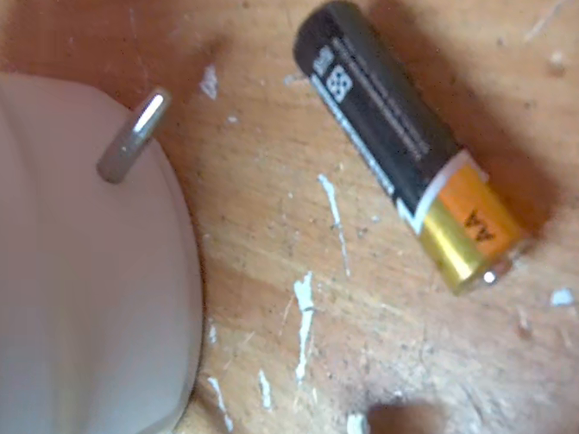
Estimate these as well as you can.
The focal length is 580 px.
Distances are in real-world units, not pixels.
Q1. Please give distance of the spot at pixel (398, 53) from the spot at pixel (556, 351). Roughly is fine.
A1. 5 cm

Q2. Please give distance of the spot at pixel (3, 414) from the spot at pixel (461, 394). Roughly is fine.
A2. 8 cm

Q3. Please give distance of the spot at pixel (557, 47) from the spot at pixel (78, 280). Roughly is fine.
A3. 9 cm

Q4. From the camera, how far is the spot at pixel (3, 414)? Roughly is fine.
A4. 11 cm

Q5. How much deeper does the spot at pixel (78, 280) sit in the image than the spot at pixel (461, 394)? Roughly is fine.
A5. 2 cm

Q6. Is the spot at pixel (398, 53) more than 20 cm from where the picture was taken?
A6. no

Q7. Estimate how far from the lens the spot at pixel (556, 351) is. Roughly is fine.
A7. 8 cm

